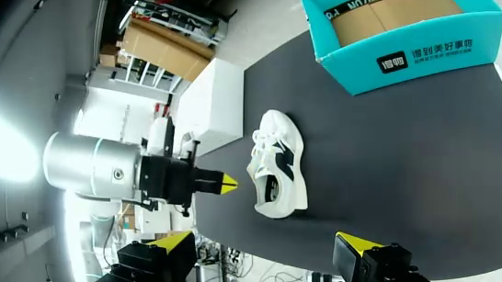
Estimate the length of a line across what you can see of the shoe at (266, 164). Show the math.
True size ≈ 12.9 cm
Edges: (247, 166), (299, 162)
Size in pixels = √((299 − 247)² + (166 − 162)²) = 52 px
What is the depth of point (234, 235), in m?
0.66
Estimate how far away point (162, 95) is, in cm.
466.5
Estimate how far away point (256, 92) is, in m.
0.66
